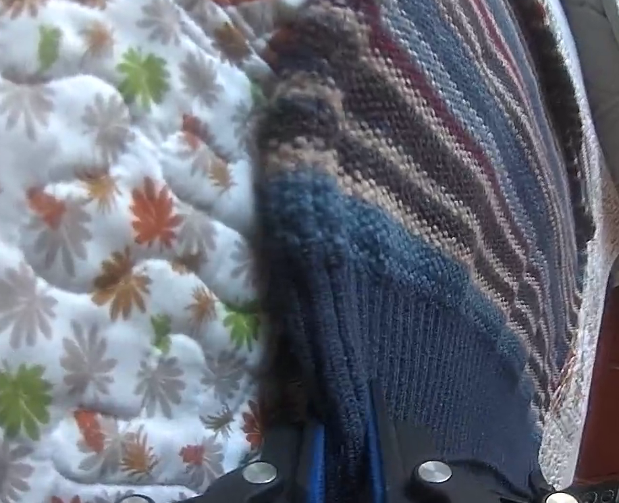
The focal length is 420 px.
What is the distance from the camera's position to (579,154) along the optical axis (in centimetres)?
40.4

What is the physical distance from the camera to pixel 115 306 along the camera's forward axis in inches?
2.92

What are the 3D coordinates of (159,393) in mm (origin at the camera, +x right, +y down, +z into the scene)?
(-32, 29, 81)

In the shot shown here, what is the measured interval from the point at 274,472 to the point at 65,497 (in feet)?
0.145

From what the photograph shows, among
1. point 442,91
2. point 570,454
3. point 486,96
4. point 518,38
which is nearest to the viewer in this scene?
point 442,91

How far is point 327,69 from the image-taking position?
111mm

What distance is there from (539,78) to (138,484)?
0.390m

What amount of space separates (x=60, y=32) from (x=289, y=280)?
0.077 m

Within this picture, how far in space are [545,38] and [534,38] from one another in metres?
0.011

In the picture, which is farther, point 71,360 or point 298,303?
point 298,303

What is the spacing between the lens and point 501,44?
0.722 ft

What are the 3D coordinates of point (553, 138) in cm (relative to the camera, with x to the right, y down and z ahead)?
(23.0, -11.3, 33.9)

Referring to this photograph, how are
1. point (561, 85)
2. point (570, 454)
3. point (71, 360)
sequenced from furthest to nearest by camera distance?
point (570, 454), point (561, 85), point (71, 360)

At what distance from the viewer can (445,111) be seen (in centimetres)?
16.1

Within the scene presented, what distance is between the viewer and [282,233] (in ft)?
0.335

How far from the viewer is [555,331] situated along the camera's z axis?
0.373 metres

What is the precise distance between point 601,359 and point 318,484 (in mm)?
1349

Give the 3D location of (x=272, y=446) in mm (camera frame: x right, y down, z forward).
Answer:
(-9, 43, 86)

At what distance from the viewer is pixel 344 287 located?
0.105m

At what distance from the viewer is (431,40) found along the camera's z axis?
0.498 ft

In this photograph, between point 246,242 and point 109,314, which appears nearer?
point 109,314

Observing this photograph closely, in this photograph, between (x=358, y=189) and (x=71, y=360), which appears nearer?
(x=71, y=360)

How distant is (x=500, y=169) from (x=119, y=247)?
20.1cm
